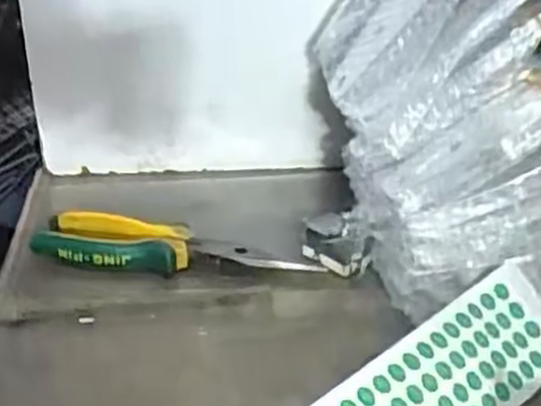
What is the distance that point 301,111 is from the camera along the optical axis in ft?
2.106

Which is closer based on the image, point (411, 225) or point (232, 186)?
point (411, 225)

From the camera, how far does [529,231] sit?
46.5 cm

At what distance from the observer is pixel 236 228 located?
0.595 m

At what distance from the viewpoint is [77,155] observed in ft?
2.200

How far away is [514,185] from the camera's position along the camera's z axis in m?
0.460

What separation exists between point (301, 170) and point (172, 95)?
12.6 cm

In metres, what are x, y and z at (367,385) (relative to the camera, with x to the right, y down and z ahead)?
(0.044, 0.085, 0.367)

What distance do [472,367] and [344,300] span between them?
11.0 cm

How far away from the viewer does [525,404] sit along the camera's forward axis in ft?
1.365

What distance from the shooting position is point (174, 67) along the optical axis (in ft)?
1.980

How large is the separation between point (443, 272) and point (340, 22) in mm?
192

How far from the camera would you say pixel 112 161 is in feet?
2.163

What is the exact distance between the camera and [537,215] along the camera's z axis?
0.466 meters

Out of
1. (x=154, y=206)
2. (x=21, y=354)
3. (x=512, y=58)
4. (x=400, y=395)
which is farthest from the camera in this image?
(x=154, y=206)

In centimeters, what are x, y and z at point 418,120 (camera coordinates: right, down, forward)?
(8.9, -5.0, 50.1)

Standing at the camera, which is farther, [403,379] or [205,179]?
[205,179]

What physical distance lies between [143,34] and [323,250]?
21.0cm

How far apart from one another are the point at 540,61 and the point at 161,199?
0.957 feet

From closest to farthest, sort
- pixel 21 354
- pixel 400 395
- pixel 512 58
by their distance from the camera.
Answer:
pixel 400 395, pixel 21 354, pixel 512 58

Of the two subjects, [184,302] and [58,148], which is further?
[58,148]

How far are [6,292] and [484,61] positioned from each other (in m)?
0.332

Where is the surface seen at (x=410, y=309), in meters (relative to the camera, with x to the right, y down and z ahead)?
(0.083, 0.065, 0.484)
